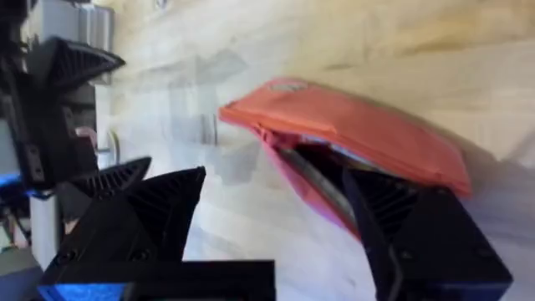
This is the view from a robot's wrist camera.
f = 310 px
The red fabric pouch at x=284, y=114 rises 98 millimeters from the table.
